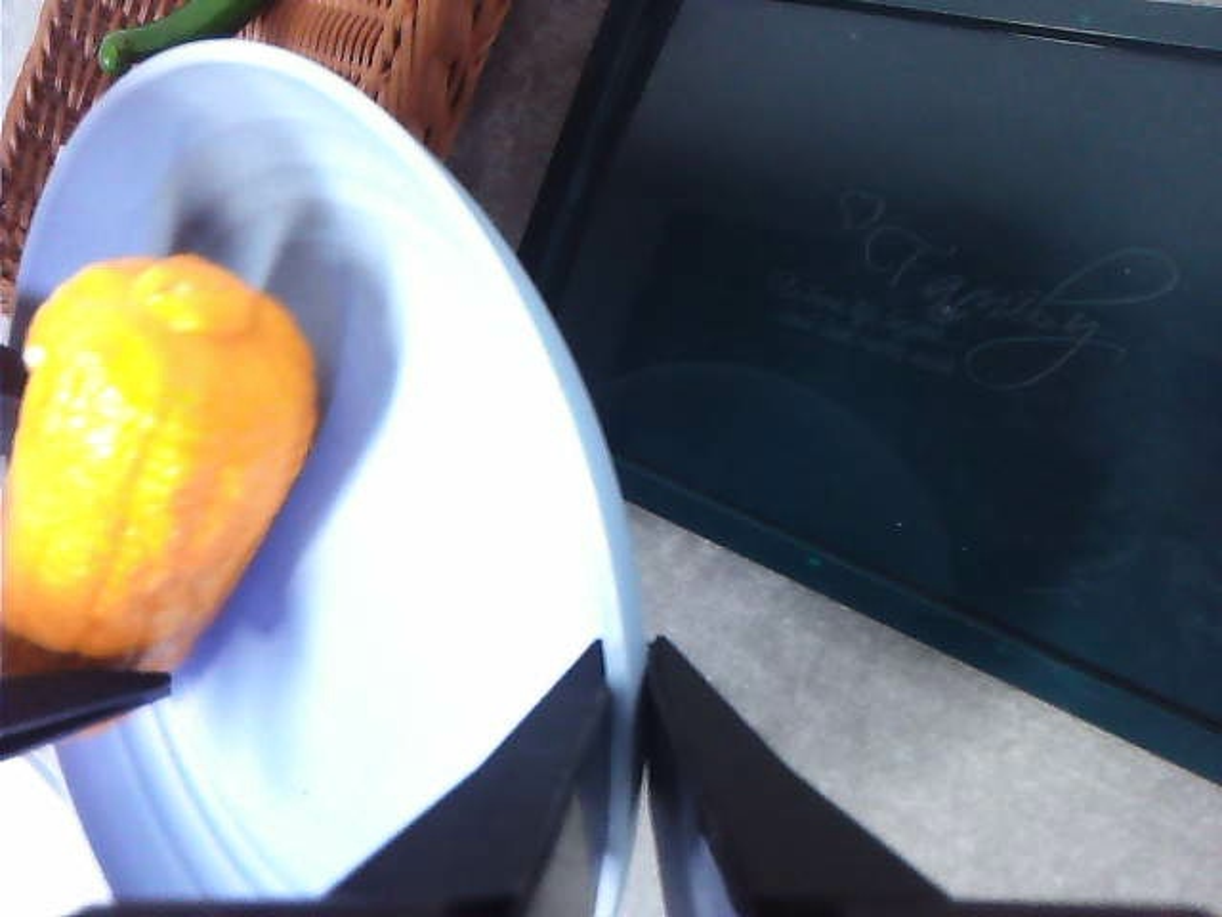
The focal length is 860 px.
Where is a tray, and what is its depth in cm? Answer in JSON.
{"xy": [919, 308], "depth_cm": 22.5}
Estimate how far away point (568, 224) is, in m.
0.279
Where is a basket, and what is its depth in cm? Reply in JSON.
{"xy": [382, 48], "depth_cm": 24.5}
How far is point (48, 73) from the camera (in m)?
0.332
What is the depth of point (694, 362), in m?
0.253
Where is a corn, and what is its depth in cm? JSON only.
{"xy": [153, 459], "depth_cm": 14.0}
